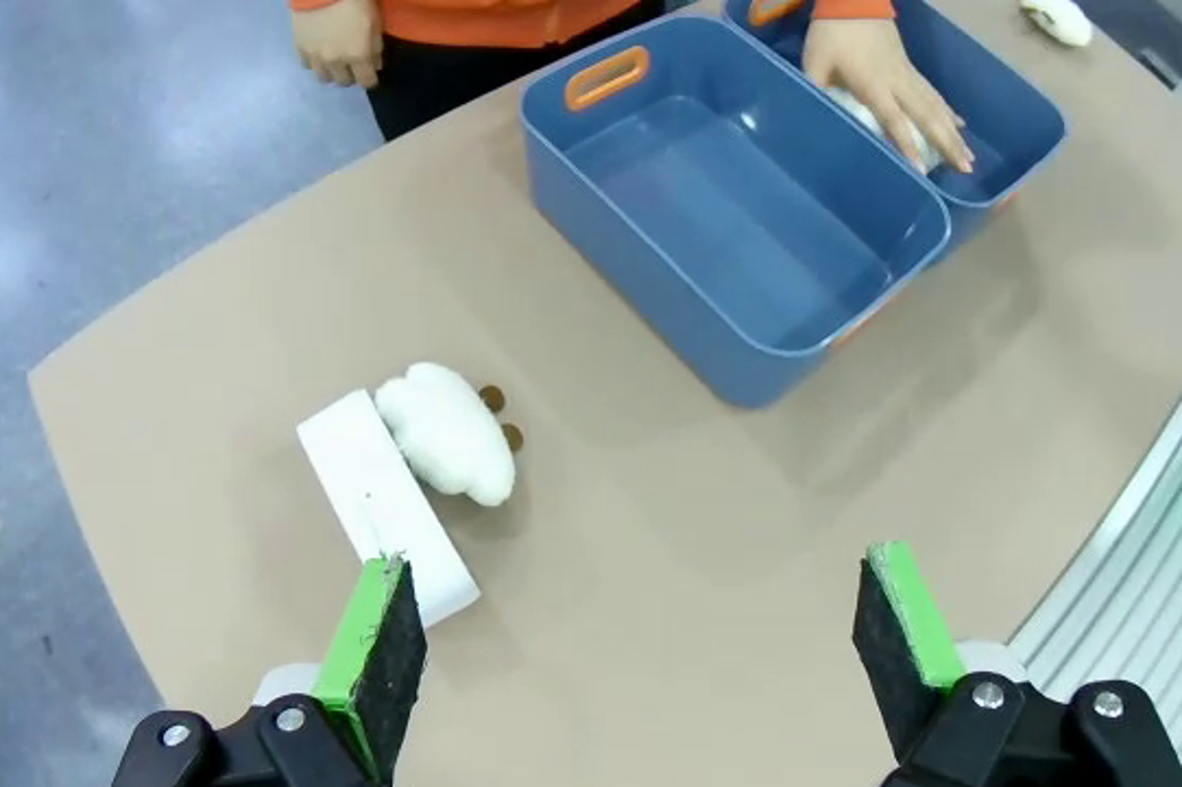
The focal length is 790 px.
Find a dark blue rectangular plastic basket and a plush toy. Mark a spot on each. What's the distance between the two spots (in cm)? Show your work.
Dark blue rectangular plastic basket: at (744, 216), depth ≈ 61.1 cm
Plush toy: at (445, 426), depth ≈ 45.6 cm
Offset across the image ≈ 24.8 cm
Depth offset = 61.1 - 45.6 = 15.5 cm
Distance = sqrt(offset across the image^2 + depth offset^2) = sqrt(24.8^2 + 15.5^2) = 29.2 cm
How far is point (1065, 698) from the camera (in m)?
0.605
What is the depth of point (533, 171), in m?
0.555
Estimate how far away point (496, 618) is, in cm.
45.4
